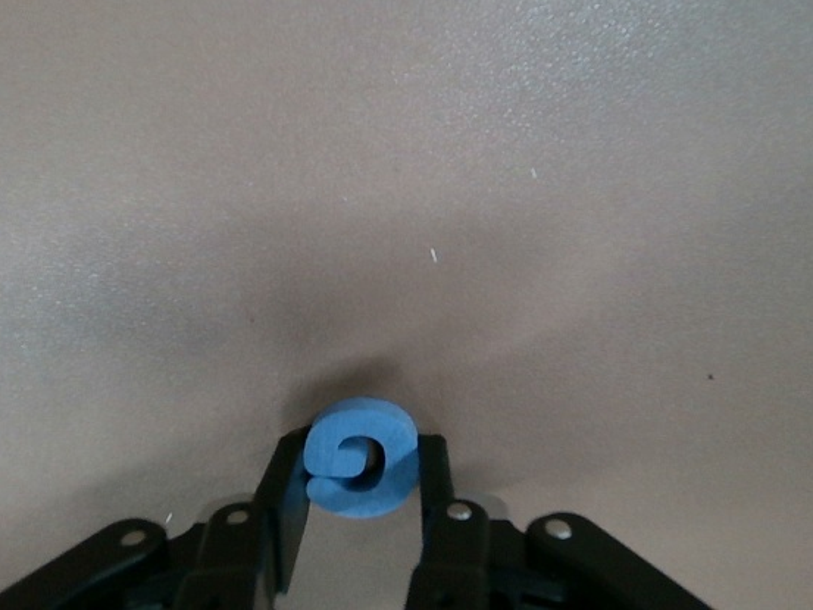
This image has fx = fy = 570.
the blue letter measured width ... 0.031 m
